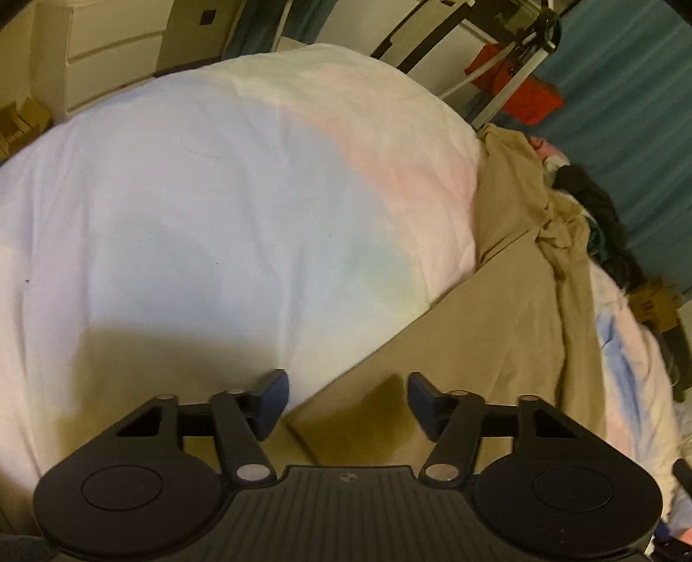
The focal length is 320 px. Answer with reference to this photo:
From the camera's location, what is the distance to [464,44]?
1.162m

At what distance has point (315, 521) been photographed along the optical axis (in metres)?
0.047

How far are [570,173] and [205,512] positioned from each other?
4.449 ft

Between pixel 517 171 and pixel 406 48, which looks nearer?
pixel 517 171

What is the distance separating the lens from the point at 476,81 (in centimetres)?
96.0

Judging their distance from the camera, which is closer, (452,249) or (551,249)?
(452,249)

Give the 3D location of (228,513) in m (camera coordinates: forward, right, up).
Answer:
(0.046, -0.022, -0.039)

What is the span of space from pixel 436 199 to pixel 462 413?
1.034 feet

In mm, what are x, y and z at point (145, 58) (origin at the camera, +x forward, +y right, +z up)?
(662, -671, 785)

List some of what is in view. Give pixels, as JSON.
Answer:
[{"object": "bed", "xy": [195, 216]}]

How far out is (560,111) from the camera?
3.284 feet

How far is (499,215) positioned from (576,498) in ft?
1.398

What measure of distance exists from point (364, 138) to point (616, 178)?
1492 millimetres

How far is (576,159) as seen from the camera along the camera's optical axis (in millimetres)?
1109

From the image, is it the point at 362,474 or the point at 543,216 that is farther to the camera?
the point at 543,216

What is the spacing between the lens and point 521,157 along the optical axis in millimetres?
507

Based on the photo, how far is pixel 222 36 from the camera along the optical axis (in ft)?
4.512

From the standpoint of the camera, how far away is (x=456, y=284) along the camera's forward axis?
0.306m
